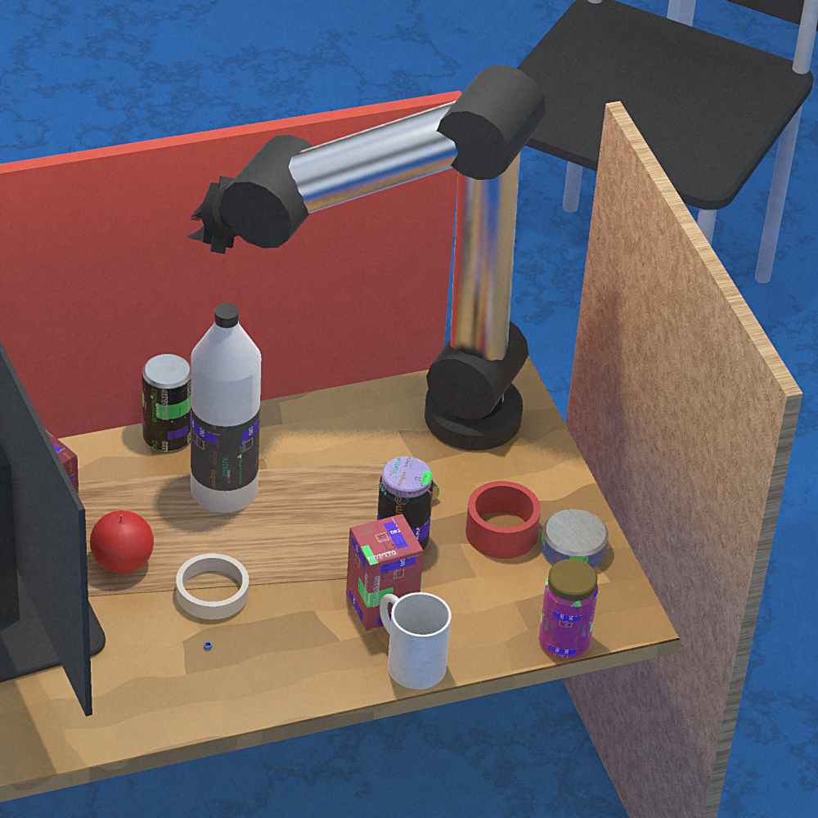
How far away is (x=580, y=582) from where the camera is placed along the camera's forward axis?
11.373ft

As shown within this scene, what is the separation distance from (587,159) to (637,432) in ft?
2.777

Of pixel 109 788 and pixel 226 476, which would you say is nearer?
pixel 226 476

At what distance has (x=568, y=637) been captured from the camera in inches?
137.85

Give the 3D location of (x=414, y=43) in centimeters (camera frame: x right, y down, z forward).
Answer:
(1.0, -71.0, 550.9)

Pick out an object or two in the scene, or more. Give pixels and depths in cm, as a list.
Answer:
- can (574, 537): 363.9 cm

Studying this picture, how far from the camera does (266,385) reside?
4304 millimetres

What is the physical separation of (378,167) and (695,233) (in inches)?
15.81

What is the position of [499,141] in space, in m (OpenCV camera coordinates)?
(0.110, -0.324, 3.446)

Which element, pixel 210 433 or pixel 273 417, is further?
pixel 273 417

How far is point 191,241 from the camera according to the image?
406.0 centimetres

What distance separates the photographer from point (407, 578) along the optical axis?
351.3 centimetres

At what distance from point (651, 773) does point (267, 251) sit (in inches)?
36.65

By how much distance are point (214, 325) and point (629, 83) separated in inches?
54.52

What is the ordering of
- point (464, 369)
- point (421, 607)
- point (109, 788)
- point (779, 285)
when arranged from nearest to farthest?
point (421, 607), point (464, 369), point (109, 788), point (779, 285)

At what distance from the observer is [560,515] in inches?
144.38

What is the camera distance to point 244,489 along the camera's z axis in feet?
12.042

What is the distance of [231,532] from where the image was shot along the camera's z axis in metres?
3.660
